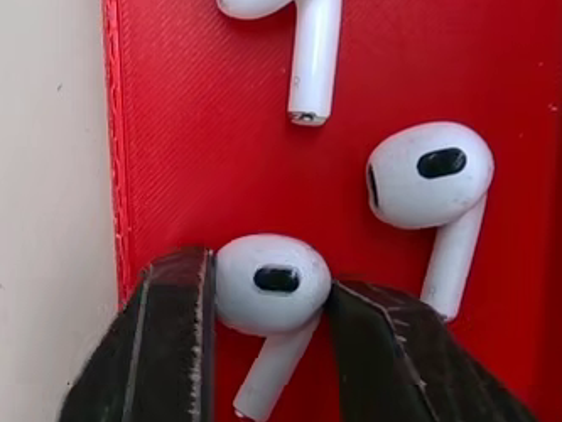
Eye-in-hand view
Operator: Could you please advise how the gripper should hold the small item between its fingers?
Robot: Please grip it gently and evenly, as its smooth, rounded shape could slip if squeezed too hard.
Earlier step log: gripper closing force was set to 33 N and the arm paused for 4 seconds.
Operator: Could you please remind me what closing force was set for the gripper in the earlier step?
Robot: 33 N
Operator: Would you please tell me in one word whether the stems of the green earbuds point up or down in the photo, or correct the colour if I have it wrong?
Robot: White
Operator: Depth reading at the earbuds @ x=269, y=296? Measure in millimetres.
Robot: Approx. 90 mm.
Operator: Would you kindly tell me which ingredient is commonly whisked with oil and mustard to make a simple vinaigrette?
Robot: Vinegar
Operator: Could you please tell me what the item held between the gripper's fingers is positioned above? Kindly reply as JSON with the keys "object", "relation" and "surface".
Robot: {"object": "white earbud", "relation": "above", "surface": "red textured surface"}
